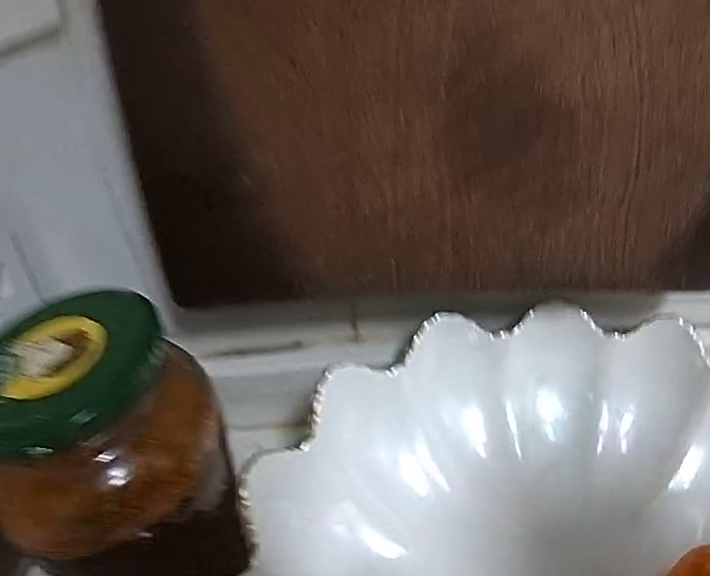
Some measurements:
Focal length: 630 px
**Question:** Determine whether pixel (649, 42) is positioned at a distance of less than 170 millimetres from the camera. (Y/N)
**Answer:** N

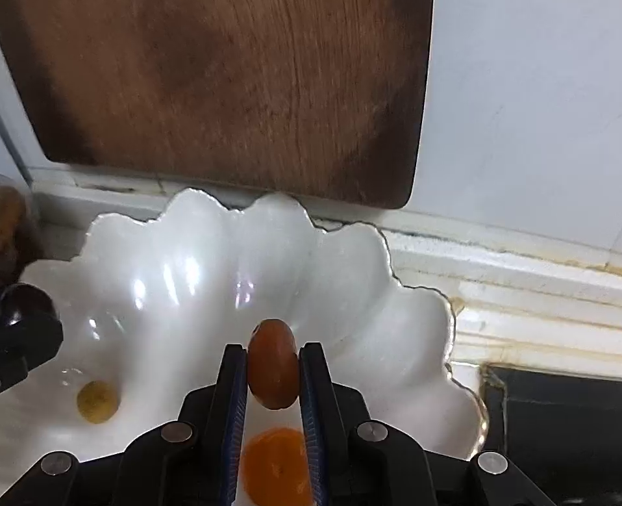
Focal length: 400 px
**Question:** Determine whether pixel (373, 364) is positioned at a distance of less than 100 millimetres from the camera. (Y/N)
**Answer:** N

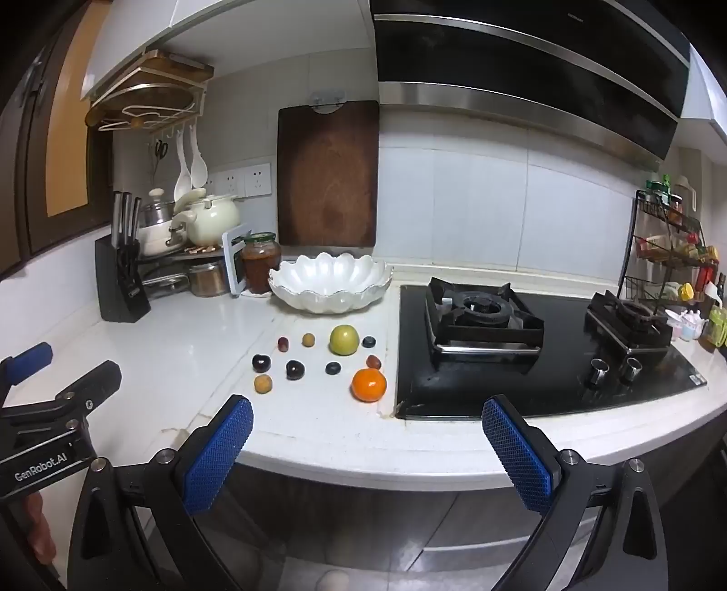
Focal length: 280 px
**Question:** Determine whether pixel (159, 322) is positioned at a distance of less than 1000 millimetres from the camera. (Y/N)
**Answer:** Y

